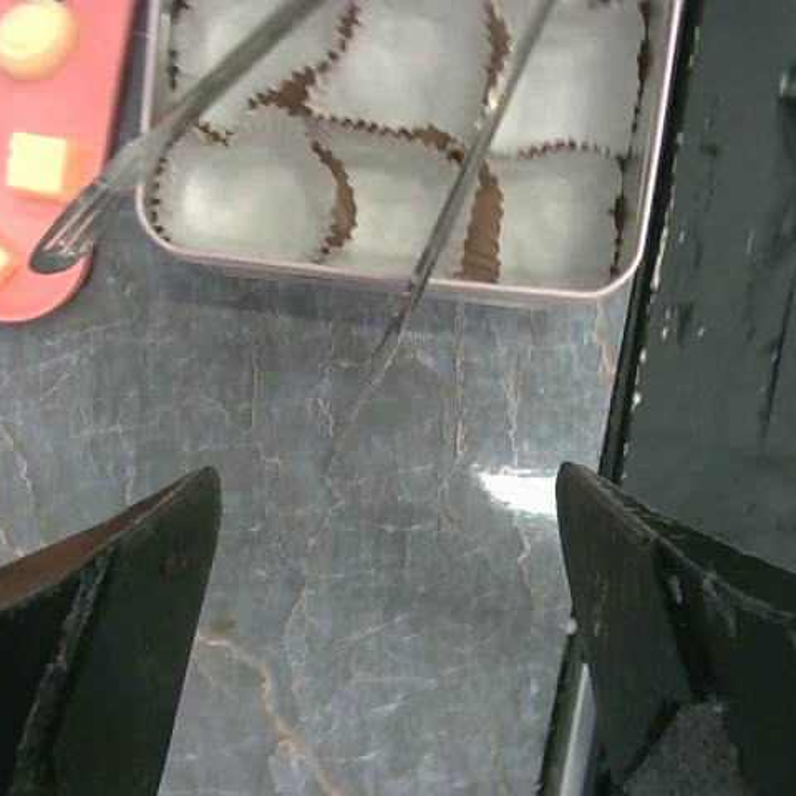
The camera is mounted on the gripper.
To center on the silver container located at (519, 297), the arm must translate right.
The scene depth at the smooth pink tray located at (73, 103) is 11 inches.
The straight-line distance between the gripper tips and the thin metal utensil located at (77, 231) is 5 inches.
In the pointing direction, the distance still to close between the jaws and the silver container located at (519, 297) is 4 inches.
